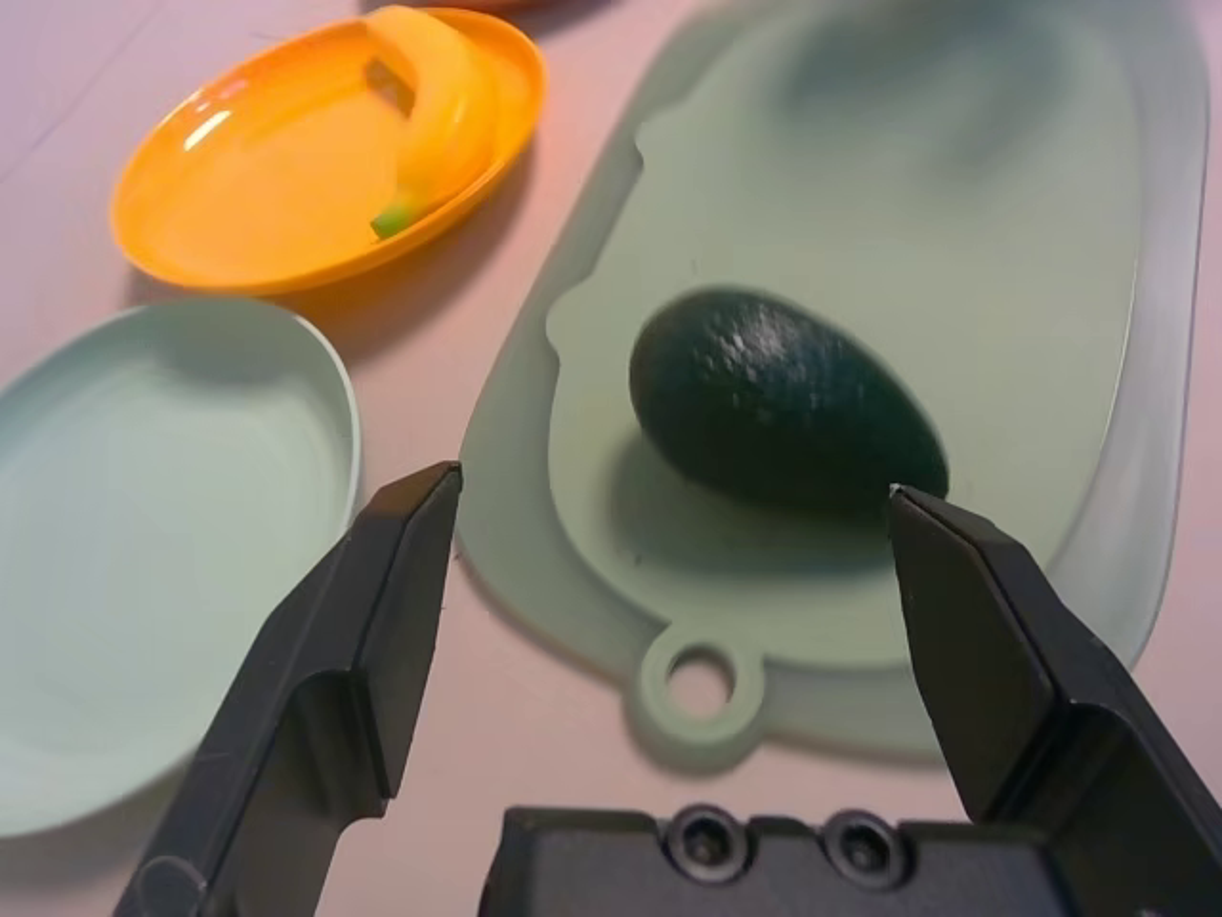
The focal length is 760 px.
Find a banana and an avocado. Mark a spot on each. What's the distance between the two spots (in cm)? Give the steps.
Banana: pixel (443, 153), depth: about 30.5 cm
Avocado: pixel (757, 400), depth: about 18.0 cm
Offset in the image plane: about 14.9 cm
Depth offset = 30.5 - 18.0 = 12.5 cm
Total distance = sqrt(offset in the image plane^2 + depth offset^2) = sqrt(14.9^2 + 12.5^2) = 19.4 cm
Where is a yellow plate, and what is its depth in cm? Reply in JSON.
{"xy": [252, 191], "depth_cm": 36.2}
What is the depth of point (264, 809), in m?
0.067
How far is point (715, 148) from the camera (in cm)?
30.8
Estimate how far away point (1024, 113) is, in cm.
27.7
